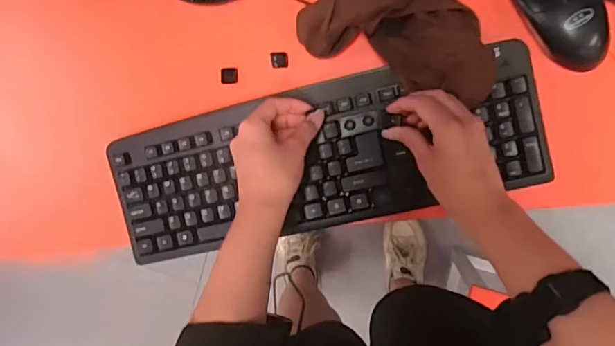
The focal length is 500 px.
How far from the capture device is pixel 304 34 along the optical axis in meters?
0.500

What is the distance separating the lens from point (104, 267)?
81.56 inches

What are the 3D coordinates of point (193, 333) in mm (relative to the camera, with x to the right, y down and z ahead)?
(-80, 112, 347)

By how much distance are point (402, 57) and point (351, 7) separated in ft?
0.225

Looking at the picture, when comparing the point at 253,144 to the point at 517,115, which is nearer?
the point at 253,144

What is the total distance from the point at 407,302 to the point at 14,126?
4.724 feet

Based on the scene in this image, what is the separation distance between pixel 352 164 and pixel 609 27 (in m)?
0.270

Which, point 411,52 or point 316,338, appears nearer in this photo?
point 411,52

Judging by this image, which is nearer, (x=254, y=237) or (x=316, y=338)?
(x=254, y=237)

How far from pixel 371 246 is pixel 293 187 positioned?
0.913m

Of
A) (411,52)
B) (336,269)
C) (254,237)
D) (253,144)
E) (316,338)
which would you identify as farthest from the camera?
(336,269)

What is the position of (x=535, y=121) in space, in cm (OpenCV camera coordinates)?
(21.5, -4.9, 46.7)

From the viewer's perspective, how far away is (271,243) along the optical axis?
15.14 inches

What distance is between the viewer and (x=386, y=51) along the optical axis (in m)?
0.481

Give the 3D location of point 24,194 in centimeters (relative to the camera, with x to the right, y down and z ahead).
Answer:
(-101.4, 7.6, 178.0)

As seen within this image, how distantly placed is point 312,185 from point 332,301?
0.895 metres

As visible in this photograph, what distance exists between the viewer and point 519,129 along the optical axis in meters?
0.467

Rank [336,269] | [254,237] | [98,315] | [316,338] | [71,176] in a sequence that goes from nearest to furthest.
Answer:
[254,237], [316,338], [336,269], [71,176], [98,315]

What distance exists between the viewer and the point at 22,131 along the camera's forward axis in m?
1.586

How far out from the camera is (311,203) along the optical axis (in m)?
0.507

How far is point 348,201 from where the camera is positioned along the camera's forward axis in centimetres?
50.3

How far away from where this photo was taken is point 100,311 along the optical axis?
2101mm

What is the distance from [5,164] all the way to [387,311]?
1533mm
